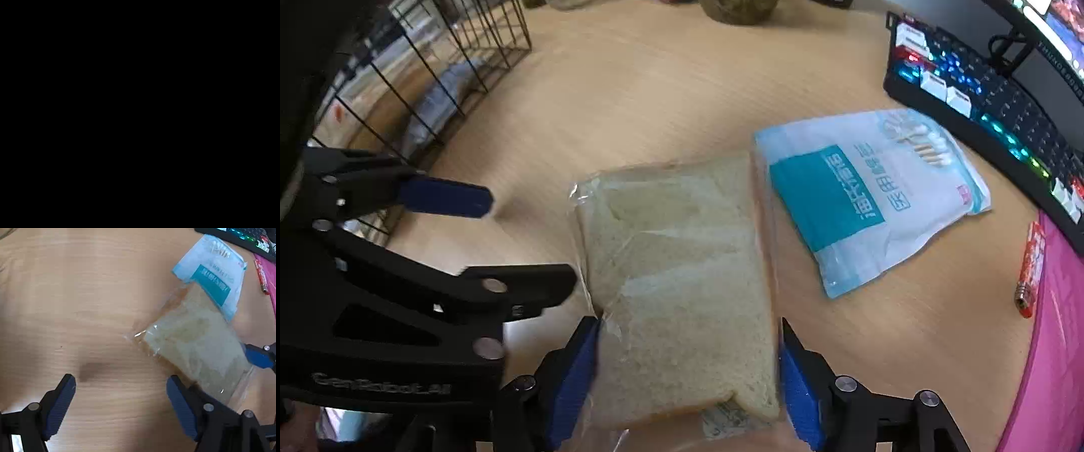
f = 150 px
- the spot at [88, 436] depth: 11.9 cm
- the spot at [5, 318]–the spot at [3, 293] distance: 3.3 cm
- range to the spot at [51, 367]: 12.0 cm
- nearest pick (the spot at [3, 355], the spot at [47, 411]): the spot at [47, 411]
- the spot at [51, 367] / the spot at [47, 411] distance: 6.6 cm
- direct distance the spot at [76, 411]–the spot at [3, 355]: 9.4 cm
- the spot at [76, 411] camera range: 12.0 cm
